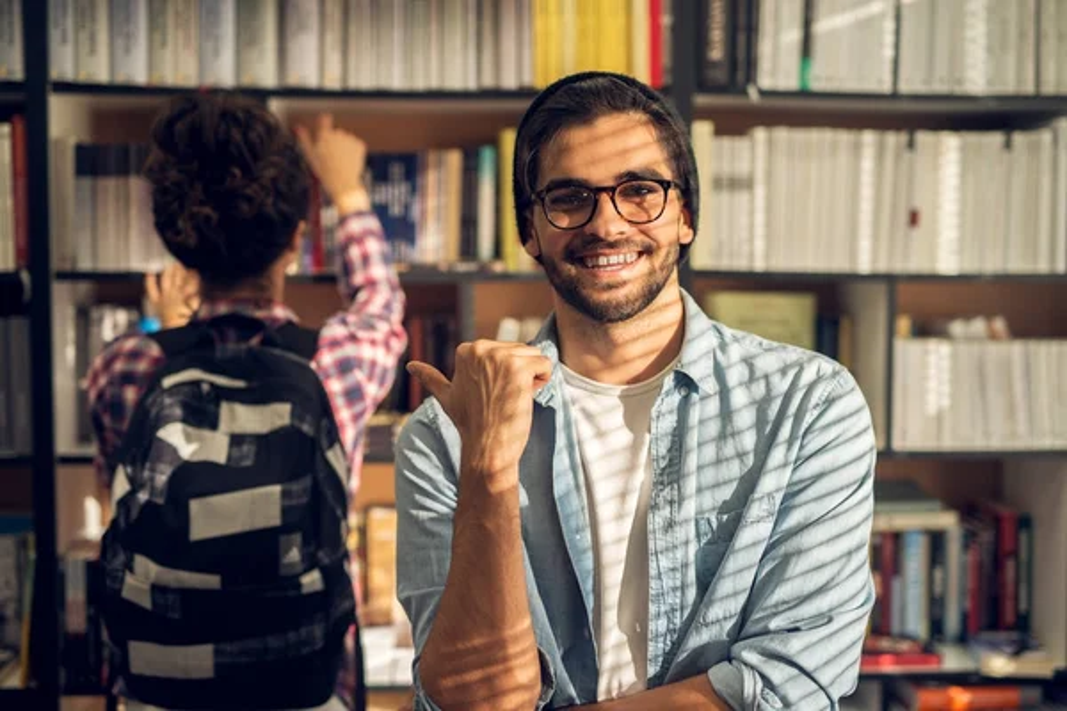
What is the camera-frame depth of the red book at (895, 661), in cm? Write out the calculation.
Edge pixels: (860, 663), (940, 660)
Physical size parallel to the image plane ≈ 16.8 cm
Size in pixels = √((940 − 860)² + (663 − 660)²) = 80 px
Focal length ≈ 1100 px
Depth = focal length × physical size / size in pixels = 1100 × 16.8 / 80 = 231.0 cm
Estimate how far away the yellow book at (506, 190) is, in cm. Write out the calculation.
Edge pixels: (504, 128), (511, 270)
Physical size parallel to the image plane ≈ 29.8 cm
Size in pixels = √((511 − 504)² + (270 − 128)²) = 142 px
Depth = focal length × physical size / size in pixels = 1100 × 29.8 / 142 = 230.8 cm
